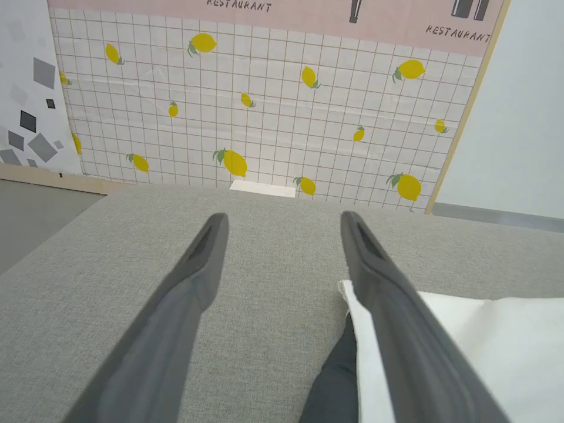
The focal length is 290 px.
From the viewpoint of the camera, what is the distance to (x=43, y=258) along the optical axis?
0.308m

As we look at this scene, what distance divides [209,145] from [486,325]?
2.900 feet

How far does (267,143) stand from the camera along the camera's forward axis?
37.32 inches

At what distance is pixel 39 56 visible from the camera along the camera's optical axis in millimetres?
841

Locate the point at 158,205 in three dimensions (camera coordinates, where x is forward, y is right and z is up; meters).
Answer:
(0.428, -0.186, 0.009)

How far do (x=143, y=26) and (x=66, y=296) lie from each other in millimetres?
835

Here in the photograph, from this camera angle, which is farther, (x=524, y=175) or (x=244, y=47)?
(x=524, y=175)

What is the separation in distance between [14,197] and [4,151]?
18.1 cm

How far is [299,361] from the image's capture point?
235mm

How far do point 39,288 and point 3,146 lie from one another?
1.160 meters

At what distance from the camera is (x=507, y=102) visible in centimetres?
98.7

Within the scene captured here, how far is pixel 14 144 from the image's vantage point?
101.0cm

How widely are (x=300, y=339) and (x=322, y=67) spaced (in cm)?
78.3

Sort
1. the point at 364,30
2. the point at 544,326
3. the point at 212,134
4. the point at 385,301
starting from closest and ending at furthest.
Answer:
the point at 385,301 → the point at 544,326 → the point at 364,30 → the point at 212,134

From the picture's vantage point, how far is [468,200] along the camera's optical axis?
117.9 centimetres

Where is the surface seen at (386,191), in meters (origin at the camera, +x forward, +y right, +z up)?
(1.000, 0.358, 0.071)

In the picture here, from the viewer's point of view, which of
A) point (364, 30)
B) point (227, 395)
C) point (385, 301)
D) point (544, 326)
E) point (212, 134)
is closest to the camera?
point (385, 301)

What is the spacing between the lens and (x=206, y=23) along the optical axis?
2.561ft

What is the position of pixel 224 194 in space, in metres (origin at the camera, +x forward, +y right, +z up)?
(0.478, -0.097, 0.028)

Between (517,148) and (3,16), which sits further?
(517,148)

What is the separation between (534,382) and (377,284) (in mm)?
253

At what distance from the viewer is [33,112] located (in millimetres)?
940

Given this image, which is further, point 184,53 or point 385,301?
point 184,53
